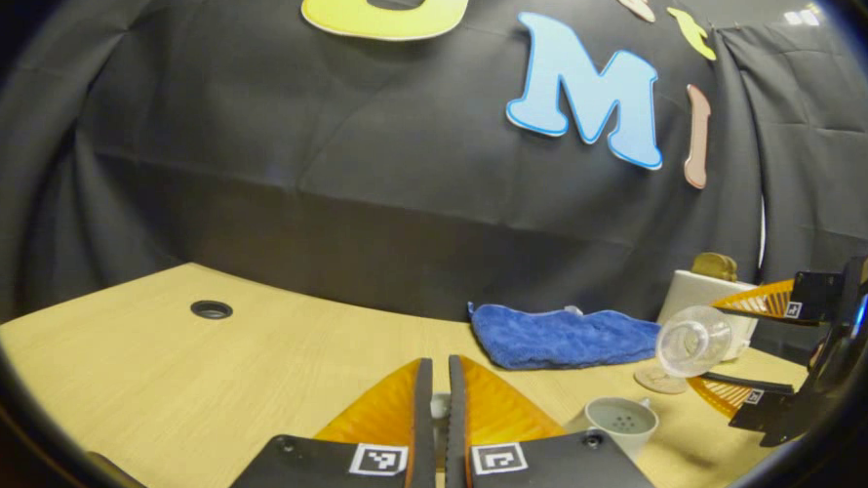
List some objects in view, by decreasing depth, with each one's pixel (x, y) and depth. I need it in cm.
blue letter M: [558, 60], 49.7 cm
blue towel: [568, 338], 41.0 cm
round coaster: [650, 375], 30.9 cm
gray cup: [631, 424], 13.8 cm

